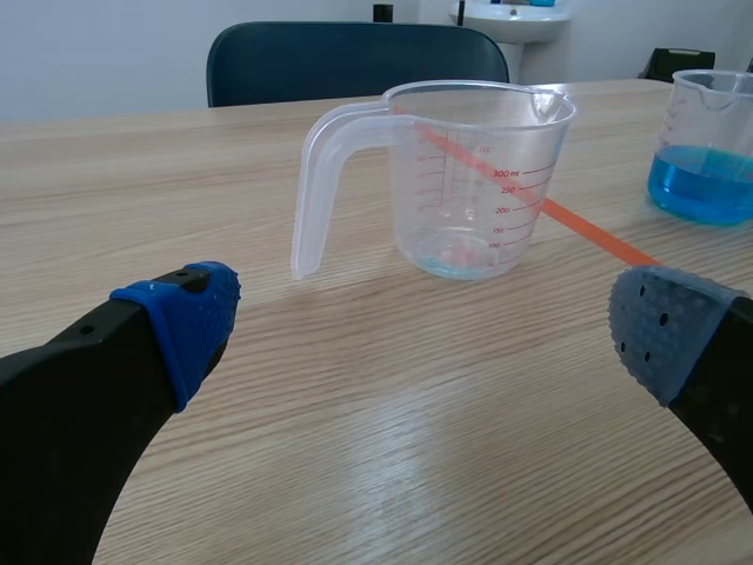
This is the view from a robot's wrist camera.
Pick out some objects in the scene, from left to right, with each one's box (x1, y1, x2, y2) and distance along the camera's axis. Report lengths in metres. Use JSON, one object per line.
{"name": "black object", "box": [0, 267, 213, 565], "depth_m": 0.067}
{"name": "dark chair", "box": [207, 22, 508, 107], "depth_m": 0.612}
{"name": "clear plastic measuring cup", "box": [292, 81, 575, 280], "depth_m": 0.199}
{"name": "orange strip", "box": [417, 125, 660, 266], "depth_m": 0.288}
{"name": "black object", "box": [640, 48, 715, 82], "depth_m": 2.208}
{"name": "beaker with blue liquid", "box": [648, 69, 753, 225], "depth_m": 0.300}

